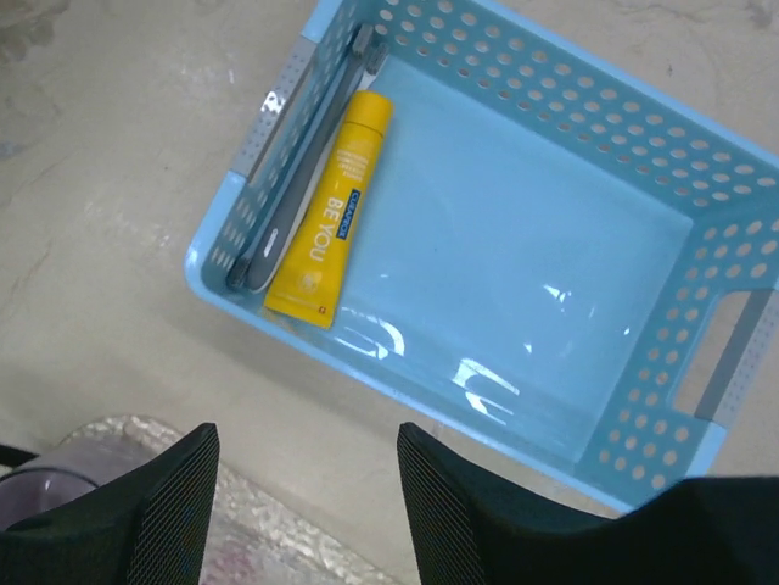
| the yellow toothpaste tube @ (x=302, y=297) or the light-blue basket @ (x=575, y=212) nearest fingertips | the yellow toothpaste tube |
